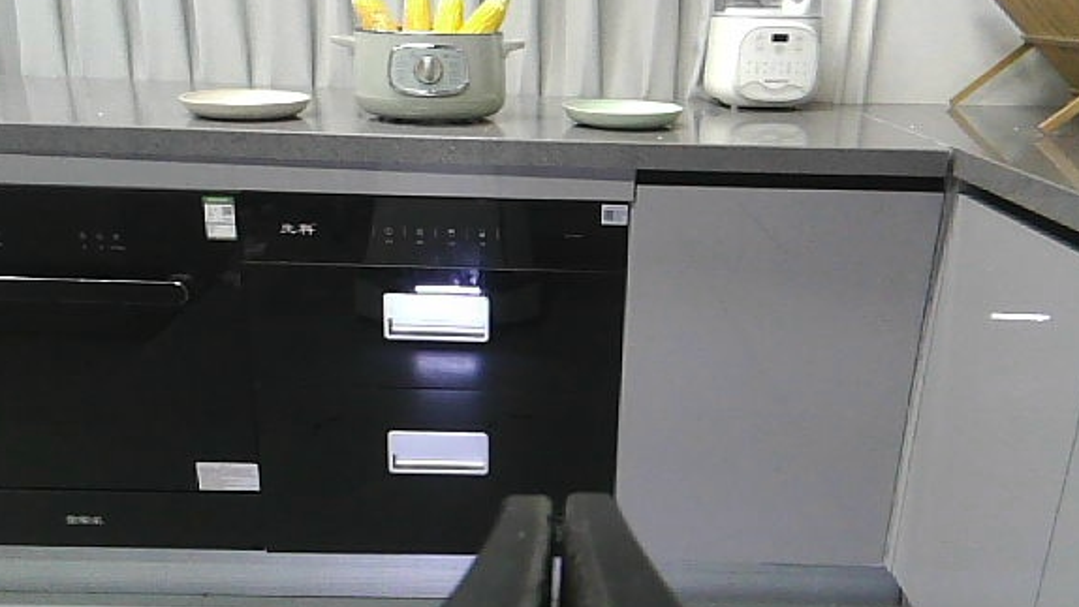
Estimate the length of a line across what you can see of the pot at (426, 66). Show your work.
True span ≈ 12.5 cm
Edges: (426, 119), (427, 33)
Span in the image = √((427 − 426)² + (119 − 33)²) = 86 px
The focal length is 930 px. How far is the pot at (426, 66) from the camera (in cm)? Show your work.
Depth = focal length × true span ÷ span in the image = 930 × 12.5 ÷ 86 = 135.2 cm
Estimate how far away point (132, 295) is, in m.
1.421
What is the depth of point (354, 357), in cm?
146.8
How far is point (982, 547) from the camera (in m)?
1.242
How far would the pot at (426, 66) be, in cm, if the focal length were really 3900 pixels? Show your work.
Depth = focal length × true span ÷ span in the image = 3900 × 12.5 ÷ 86 = 566.9 cm
